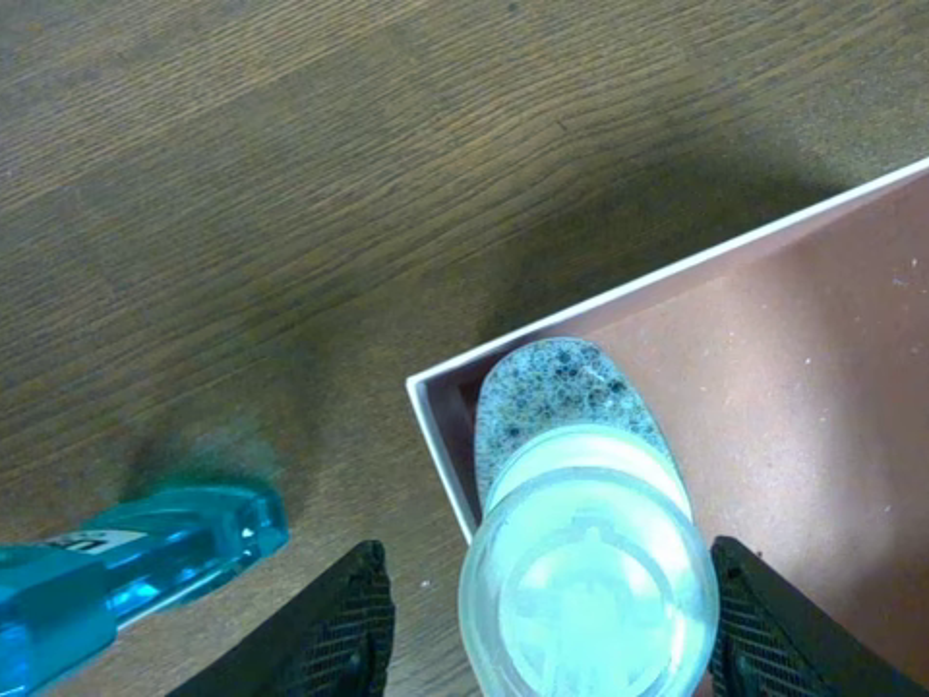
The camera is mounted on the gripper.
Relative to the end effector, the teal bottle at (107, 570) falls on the left.
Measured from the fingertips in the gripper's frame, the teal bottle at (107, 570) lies 10.9 cm left, 4.4 cm down and 4.3 cm forward.
